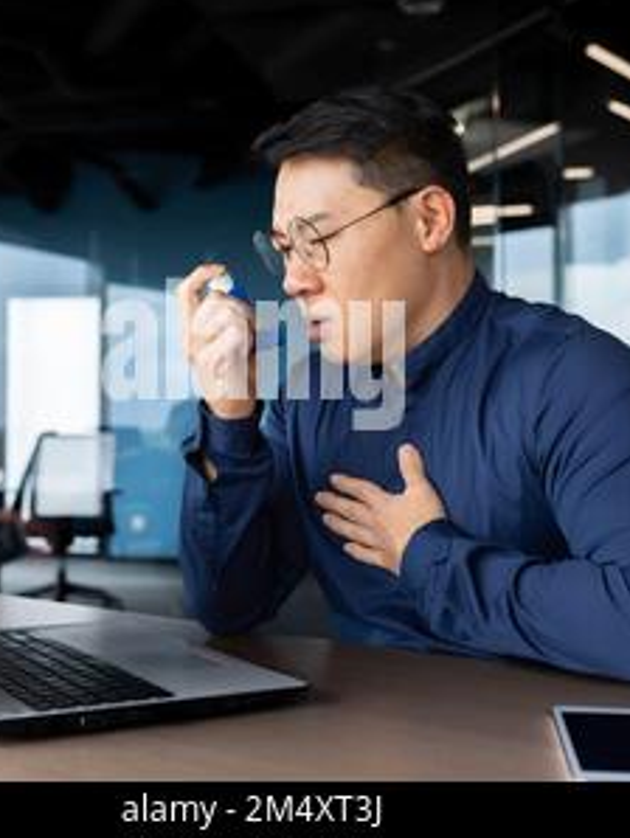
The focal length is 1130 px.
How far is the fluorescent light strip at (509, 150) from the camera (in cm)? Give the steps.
Edges: (468, 168), (560, 124)
True size: about 45.1 cm
Apparent size = sqrt((560 - 468)^2 + (168 - 124)^2) = 102 px
Depth = focal length * true size / apparent size = 1130 * 45.1 / 102 = 499.6 cm
